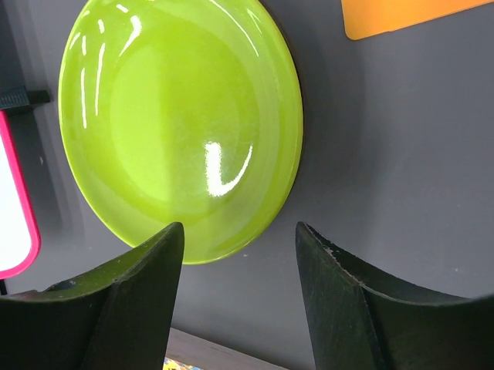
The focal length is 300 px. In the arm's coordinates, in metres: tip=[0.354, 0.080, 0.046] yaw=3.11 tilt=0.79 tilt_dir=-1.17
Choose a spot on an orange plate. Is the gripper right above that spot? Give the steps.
Orange plate: pixel (367, 17)
Where the gripper would land: (242, 226)
Offset right in the picture ≈ 0.052 m
Offset up in the picture ≈ 0.100 m
Picture right, in the arm's axes = (cos(yaw), sin(yaw)) = (cos(3.11), sin(3.11)) = (-1.000, 0.032)
Picture up, in the arm's axes = (-sin(yaw), cos(yaw)) = (-0.032, -1.000)
Move = offset right × picture right + offset up × picture up = 0.052 × (-1.000, 0.032) + 0.100 × (-0.032, -1.000) = (-0.055, -0.098) m
Goal = tip + move = (0.354, 0.080) + (-0.055, -0.098) = (0.299, -0.018) m
Length of the move = √((-0.055)² + (-0.098)²) = 0.112 m
Lined up (within 0.02 m)? 0.112 ≥ 0.02, so no
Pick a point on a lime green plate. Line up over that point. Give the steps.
Lime green plate: pixel (181, 100)
Where the gripper would land: (242, 226)
Offset right in the picture ≈ -0.042 m
Offset up in the picture ≈ 0.064 m
Picture right, in the arm's axes = (cos(yaw), sin(yaw)) = (cos(3.11), sin(3.11)) = (-1.000, 0.032)
Picture up, in the arm's axes = (-sin(yaw), cos(yaw)) = (-0.032, -1.000)
Move = offset right × picture right + offset up × picture up = -0.042 × (-1.000, 0.032) + 0.064 × (-0.032, -1.000) = (0.040, -0.065) m
Goal = tip + move = (0.354, 0.080) + (0.040, -0.065) = (0.394, 0.015) m
Length of the move = √(0.040² + (-0.065)²) = 0.076 m
Already lined up (within 0.02 m)? 0.076 ≥ 0.02, so no
